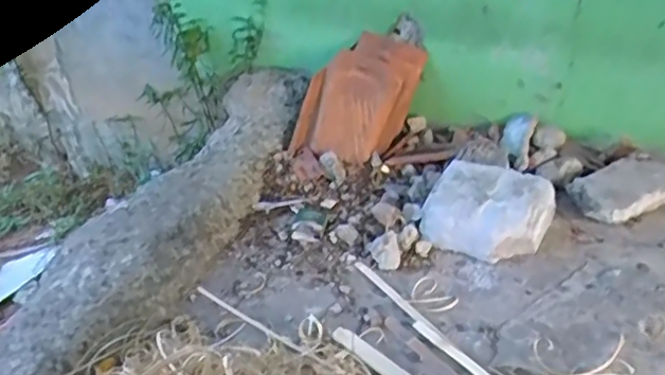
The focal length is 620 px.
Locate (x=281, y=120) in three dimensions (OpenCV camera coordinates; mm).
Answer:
(-137, -179, 1654)

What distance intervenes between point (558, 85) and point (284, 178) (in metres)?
0.72

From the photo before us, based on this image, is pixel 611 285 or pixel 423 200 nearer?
pixel 611 285

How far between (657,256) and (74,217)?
177.5cm

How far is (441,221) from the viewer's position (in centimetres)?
127.1

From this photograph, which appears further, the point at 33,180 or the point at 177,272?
the point at 33,180

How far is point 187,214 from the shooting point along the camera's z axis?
1366 millimetres

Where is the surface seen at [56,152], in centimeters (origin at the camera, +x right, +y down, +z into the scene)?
(-114.0, -14.7, 256.8)

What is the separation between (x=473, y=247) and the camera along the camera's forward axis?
125.1 cm

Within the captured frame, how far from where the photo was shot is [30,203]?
2220 millimetres

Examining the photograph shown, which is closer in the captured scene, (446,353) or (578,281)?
(446,353)

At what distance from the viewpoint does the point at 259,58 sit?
1826 millimetres

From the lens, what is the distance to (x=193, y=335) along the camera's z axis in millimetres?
1104

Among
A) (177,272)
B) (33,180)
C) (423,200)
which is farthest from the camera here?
(33,180)

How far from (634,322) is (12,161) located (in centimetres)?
248.8

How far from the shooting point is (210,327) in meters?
1.17

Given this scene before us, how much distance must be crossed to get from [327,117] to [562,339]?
0.81 m

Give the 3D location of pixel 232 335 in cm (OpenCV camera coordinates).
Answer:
(-18.1, 26.8, 112.7)

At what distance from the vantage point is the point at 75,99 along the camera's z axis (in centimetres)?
231.4

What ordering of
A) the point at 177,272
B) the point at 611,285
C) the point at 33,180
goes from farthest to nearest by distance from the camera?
1. the point at 33,180
2. the point at 177,272
3. the point at 611,285

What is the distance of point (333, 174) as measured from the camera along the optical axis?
1531 mm

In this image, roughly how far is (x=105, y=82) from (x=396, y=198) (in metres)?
1.29

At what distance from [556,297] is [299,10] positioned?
3.297ft
